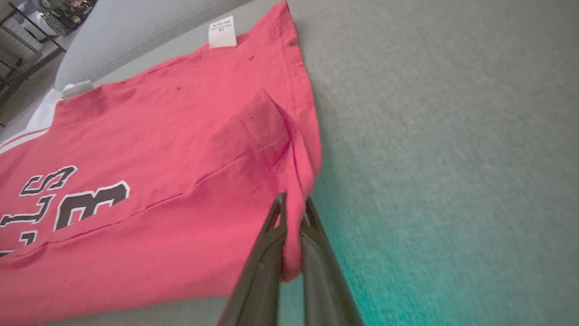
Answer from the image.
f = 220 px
Tell me which of the white tag and the garment at (141, 187) sits nearer to the lens.
Answer:
The garment.
Tell me the width of the white tag in the real world.
Answer:
Roughly 2.7 centimeters.
Find the real distance, not the image one, between the white tag at (222, 28) and the garment at (141, 187).
Answer:
Roughly 17.1 centimeters.
